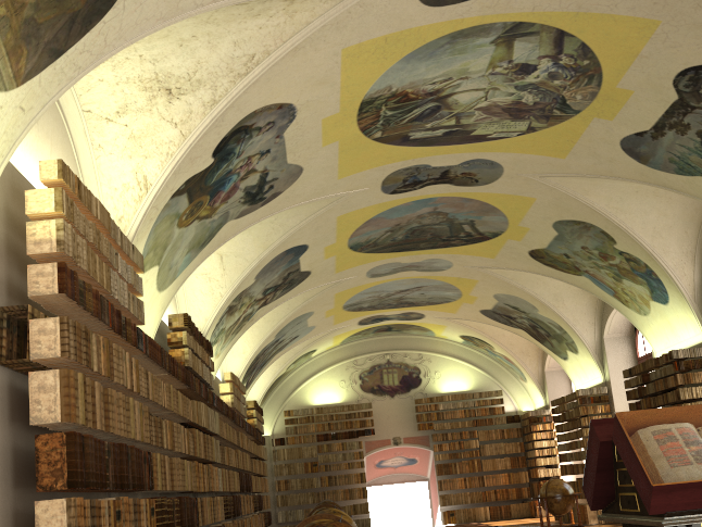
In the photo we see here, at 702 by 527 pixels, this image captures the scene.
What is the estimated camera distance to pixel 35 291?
8433 millimetres

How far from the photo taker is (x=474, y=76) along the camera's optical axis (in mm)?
14639

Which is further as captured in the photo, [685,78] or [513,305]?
[513,305]

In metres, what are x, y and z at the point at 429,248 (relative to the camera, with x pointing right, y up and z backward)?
(2.03, 0.39, -24.91)

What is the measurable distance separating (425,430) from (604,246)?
17418 mm

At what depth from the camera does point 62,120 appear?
11.6 meters

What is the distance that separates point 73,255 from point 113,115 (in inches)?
144

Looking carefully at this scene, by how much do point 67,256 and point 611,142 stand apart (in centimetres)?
1095

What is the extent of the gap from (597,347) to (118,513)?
21.1 meters

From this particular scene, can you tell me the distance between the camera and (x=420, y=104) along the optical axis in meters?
15.4

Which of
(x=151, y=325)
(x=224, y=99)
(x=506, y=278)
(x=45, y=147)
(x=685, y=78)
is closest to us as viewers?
(x=45, y=147)

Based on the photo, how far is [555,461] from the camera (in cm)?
3515

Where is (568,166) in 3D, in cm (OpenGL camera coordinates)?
(411, 182, -1831)

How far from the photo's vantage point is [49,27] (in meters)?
7.98

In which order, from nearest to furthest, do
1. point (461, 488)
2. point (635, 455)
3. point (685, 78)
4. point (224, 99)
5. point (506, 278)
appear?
point (635, 455), point (224, 99), point (685, 78), point (506, 278), point (461, 488)

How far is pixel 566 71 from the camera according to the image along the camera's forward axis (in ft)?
47.6

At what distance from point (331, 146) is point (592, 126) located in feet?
14.5

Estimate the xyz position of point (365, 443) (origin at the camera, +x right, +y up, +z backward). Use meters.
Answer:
(0.57, -7.01, -37.31)

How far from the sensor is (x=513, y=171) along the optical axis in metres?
19.0

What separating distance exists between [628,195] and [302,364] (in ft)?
67.4

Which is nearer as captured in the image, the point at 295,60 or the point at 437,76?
the point at 295,60

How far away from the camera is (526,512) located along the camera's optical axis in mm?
35574

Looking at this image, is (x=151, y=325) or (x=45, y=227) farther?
(x=151, y=325)
